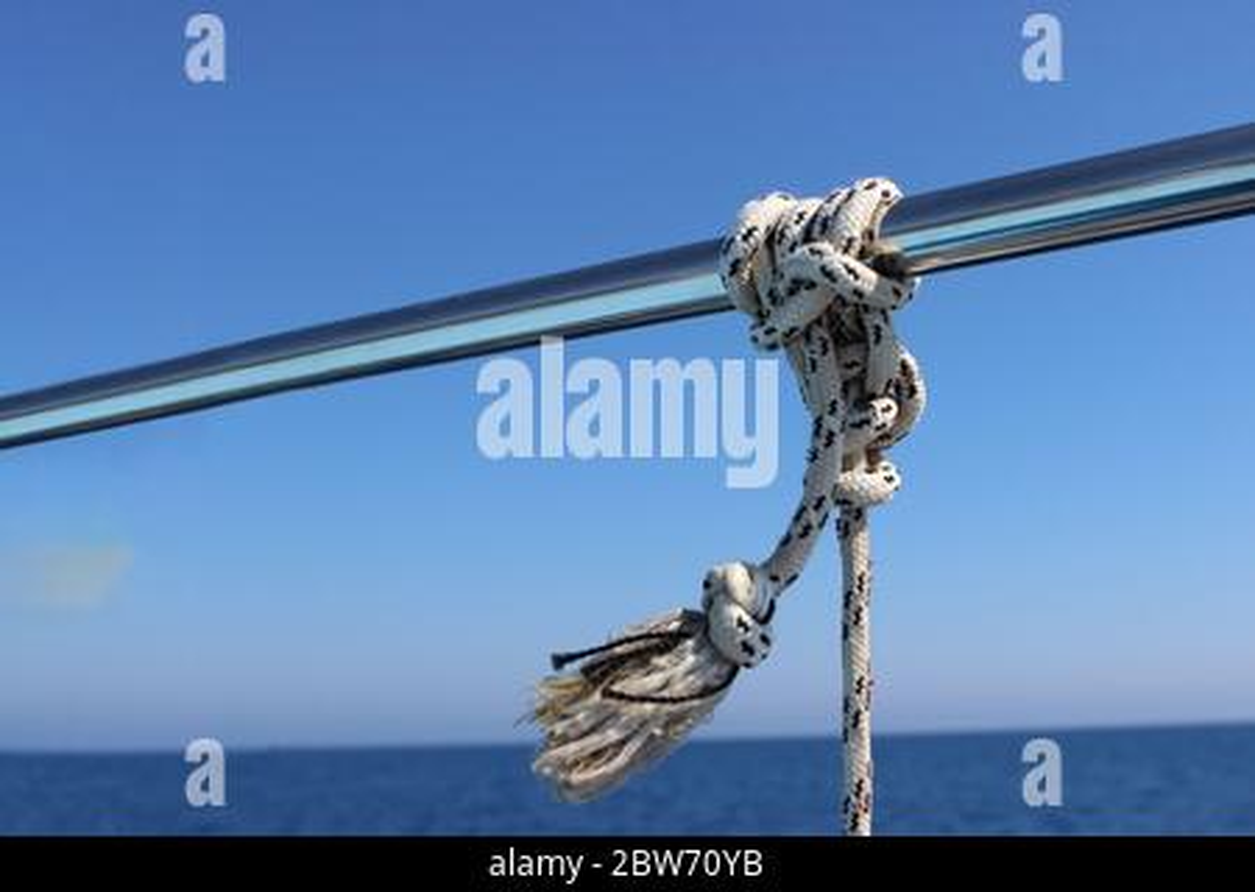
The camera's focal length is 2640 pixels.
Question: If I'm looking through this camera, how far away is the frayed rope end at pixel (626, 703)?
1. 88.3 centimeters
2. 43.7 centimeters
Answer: 1. 88.3 centimeters

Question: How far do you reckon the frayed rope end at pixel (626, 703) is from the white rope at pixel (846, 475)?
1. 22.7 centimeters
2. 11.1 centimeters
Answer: 2. 11.1 centimeters

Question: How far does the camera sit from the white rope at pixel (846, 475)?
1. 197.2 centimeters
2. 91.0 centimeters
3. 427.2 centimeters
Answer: 2. 91.0 centimeters

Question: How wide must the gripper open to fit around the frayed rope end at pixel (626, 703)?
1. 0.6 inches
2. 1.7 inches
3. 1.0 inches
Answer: 2. 1.7 inches

